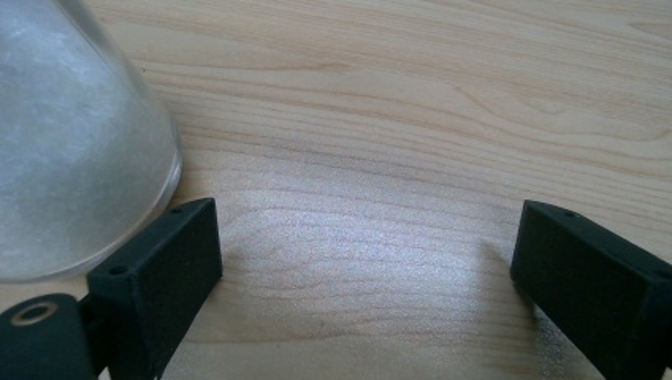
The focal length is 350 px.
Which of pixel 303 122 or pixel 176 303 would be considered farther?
pixel 303 122

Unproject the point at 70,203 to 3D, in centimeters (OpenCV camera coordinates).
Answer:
(-7.8, 0.4, 10.1)

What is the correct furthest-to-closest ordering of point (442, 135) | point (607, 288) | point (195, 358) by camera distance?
point (442, 135)
point (195, 358)
point (607, 288)

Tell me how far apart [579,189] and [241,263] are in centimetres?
15.0

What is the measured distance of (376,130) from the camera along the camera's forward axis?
166 mm

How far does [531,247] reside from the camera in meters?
0.10

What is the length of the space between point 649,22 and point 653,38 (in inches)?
0.55

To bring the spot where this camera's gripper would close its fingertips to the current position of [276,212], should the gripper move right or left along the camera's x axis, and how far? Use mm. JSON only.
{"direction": "left", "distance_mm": 33}

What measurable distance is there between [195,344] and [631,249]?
0.13m

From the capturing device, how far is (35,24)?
0.279ft

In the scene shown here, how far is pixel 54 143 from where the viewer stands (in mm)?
92

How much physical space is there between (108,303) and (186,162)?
0.10 meters

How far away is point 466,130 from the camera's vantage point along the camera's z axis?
16.8 cm

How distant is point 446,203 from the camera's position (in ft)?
0.49

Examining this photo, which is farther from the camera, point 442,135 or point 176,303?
point 442,135

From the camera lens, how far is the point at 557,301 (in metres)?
0.09

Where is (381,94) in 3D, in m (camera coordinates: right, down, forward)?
(0.023, -0.049, 0.177)

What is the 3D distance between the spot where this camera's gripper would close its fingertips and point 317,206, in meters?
0.04

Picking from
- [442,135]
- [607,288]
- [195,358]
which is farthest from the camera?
[442,135]

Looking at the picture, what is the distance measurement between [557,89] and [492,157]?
62 mm

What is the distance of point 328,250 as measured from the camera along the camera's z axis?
13.7 centimetres

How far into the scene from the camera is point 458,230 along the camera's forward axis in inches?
5.63

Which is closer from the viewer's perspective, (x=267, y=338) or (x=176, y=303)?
(x=176, y=303)

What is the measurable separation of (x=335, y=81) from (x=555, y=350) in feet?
0.49

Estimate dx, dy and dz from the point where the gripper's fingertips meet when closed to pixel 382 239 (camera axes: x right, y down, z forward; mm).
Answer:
(10, 14, 28)

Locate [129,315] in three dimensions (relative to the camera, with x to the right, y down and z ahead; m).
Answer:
(-0.038, 0.023, 0.063)

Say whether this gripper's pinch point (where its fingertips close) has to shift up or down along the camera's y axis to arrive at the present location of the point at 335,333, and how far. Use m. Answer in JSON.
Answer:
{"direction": "down", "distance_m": 0.045}
